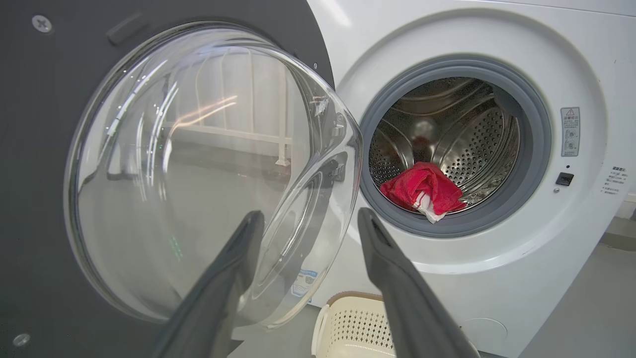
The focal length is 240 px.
please estimate depth for pixel (452,232)
Answer:
46.9 centimetres.
Which of these two is further from the camera: pixel (422,236), pixel (467,128)?
Answer:
Pixel (467,128).
I need to know which is nearer the camera, pixel (467,142) or pixel (394,297).
Answer:
Pixel (394,297).
Compute the depth of pixel (516,279) in camera coordinates.
Answer:
44.5 centimetres.
What's the camera depth reading for pixel (494,330)?
Answer:
49.6 centimetres.
Find the distance between pixel (516,279) and pixel (452,232).
Answer:
14.5 centimetres.
How long would a straight line from pixel (467,142) to pixel (394,297) be?
Answer:
73.1 centimetres.
how far is it pixel (467,128) to pixel (494,330)
Answer:
48.5 centimetres.
